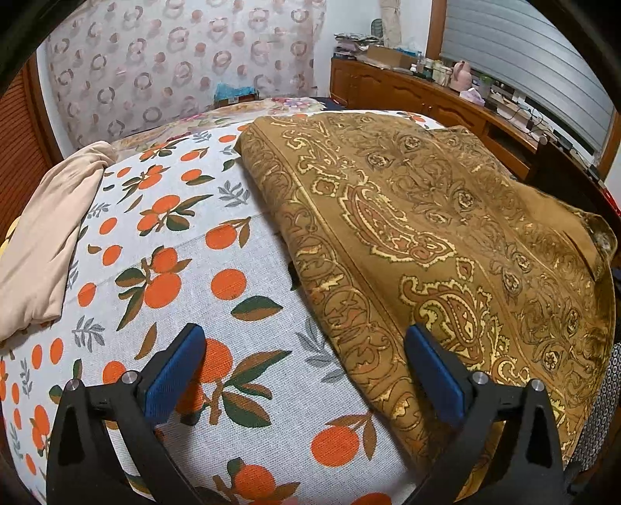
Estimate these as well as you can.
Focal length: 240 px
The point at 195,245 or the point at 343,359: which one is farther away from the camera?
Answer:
point at 195,245
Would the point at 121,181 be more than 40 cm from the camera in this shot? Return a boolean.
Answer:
false
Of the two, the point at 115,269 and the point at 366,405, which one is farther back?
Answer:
point at 115,269
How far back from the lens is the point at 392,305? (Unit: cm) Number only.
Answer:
10.3
